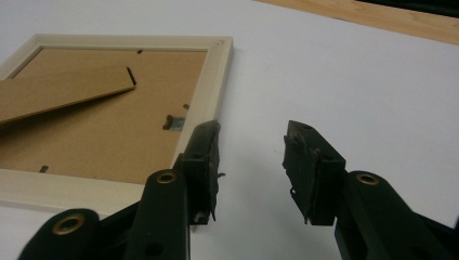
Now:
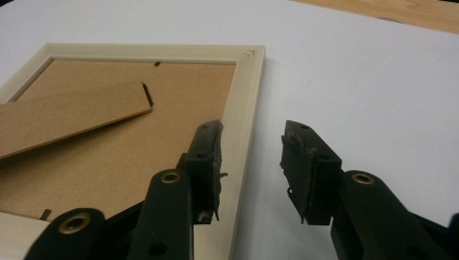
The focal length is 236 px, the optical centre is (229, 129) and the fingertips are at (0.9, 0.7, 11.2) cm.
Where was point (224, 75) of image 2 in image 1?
[197, 60]
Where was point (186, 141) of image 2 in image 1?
[164, 111]
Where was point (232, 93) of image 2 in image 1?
[203, 74]
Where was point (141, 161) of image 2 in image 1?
[125, 128]
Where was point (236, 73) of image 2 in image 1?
[207, 58]
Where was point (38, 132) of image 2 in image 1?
[35, 102]
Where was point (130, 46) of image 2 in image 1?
[115, 36]
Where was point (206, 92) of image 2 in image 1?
[181, 74]
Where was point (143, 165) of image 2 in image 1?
[127, 130]
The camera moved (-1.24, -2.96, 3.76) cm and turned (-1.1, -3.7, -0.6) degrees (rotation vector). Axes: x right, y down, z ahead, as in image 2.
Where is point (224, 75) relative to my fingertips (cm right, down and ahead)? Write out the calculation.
Same point in image 1: (197, 60)
Lens distortion: small
Corrected for the turn = (197, 60) rotated by (1.1, 3.7, 0.6) degrees = (213, 55)
Shift in y = 55 - 75 = -20 px
Pixels from centre = 55 - 129 = -74 px
Depth = (focal length × move down - pixels from centre × move ahead) / shift = (236 × (-2.96) - (-74) × 3.76) / (-20) = (-698.56 - (-278.24)) / (-20) = -420.32 / (-20) = 21.0 cm
Right of the camera = (x - centre x) × depth / focal length = (224 - 229) × 21.0 / 236 = -0.4 cm
Down from the camera = (y - centre y) × depth / focal length = (75 - 129) × 21.0 / 236 = -4.8 cm
From the fingertips = (right, down, depth) - fingertips = (-0.4, -4.8, 21.0) - (0.9, 0.7, 11.2) = (-1.3, -5.5, 9.8) cm
Would closing now pinch that exact spot? no
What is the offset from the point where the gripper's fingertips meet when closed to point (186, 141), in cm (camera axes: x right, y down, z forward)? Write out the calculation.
Same point in image 1: (164, 111)
Lens distortion: small
Corrected for the turn = (164, 111) rotated by (1.1, 3.7, 0.6) degrees = (180, 106)
Shift in y = 106 - 141 = -35 px
Pixels from centre = 106 - 129 = -23 px
Depth = (focal length × move down - pixels from centre × move ahead) / shift = (236 × (-2.96) - (-23) × 3.76) / (-35) = (-698.56 - (-86.48)) / (-35) = -612.08 / (-35) = 17.5 cm
Right of the camera = (x - centre x) × depth / focal length = (186 - 229) × 17.5 / 236 = -3.2 cm
Down from the camera = (y - centre y) × depth / focal length = (141 - 129) × 17.5 / 236 = 0.9 cm
From the fingertips = (right, down, depth) - fingertips = (-3.2, 0.9, 17.5) - (0.9, 0.7, 11.2) = (-4.1, 0.2, 6.3) cm
Would closing now pinch that exact spot? no
